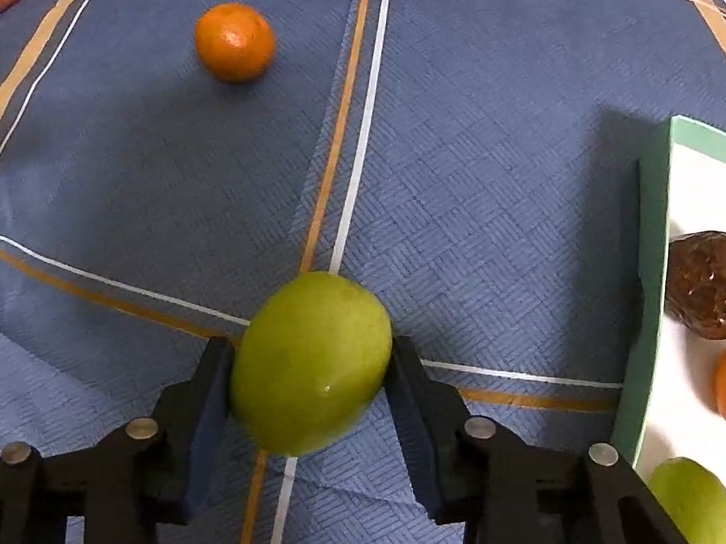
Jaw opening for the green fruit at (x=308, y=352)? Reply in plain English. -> The breadth of the green fruit at (x=308, y=352) is about 4.8 centimetres.
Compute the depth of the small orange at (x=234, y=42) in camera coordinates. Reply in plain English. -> Seen from the camera, the small orange at (x=234, y=42) lies at a depth of 15.7 centimetres.
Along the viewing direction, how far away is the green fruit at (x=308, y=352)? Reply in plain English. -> From the viewpoint of this photo, the green fruit at (x=308, y=352) is 9.7 centimetres away.
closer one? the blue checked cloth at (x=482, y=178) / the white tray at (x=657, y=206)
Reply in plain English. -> For the blue checked cloth at (x=482, y=178) versus the white tray at (x=657, y=206), closer to the camera is the white tray.
